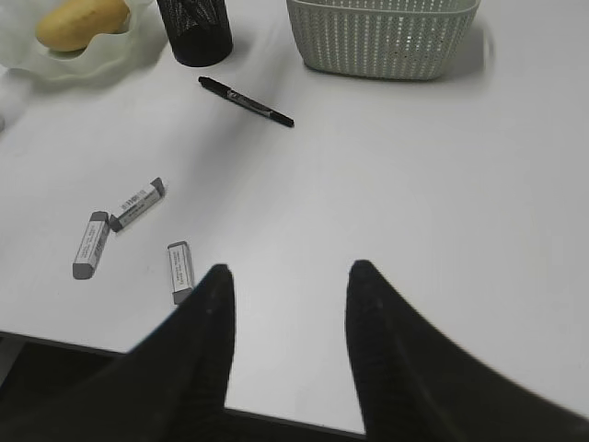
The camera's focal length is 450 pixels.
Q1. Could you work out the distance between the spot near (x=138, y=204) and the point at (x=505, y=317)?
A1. The distance is about 32.3 cm.

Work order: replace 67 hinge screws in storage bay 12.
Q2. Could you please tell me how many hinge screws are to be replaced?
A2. The work order calls for 67 hinge screws to be replaced.

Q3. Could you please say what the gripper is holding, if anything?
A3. Nothing, it's empty.

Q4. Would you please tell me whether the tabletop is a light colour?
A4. Yes, the tabletop is a light, whitish colour.

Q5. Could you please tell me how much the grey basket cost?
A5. I'm sorry, but the photo can't show what the basket cost.

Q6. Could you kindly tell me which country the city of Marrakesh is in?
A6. Marrakesh is in Morocco.

